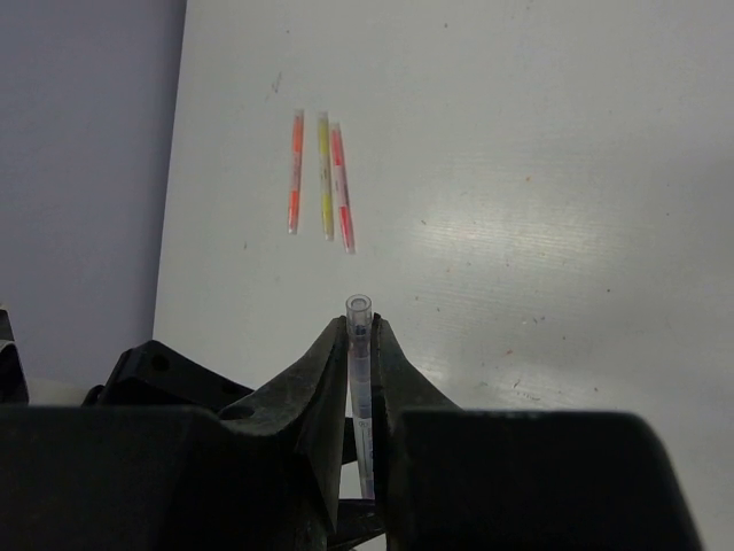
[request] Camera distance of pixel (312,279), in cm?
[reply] Estimated at 53.5 centimetres.
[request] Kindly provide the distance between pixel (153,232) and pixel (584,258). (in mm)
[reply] The distance is about 675 millimetres.
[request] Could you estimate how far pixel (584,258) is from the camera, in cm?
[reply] It's 35.9 centimetres away.
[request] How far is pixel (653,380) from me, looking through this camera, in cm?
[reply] It's about 32.8 centimetres away.
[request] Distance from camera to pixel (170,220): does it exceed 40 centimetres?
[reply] Yes.
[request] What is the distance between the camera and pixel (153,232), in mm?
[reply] Roughly 756 millimetres from the viewpoint.
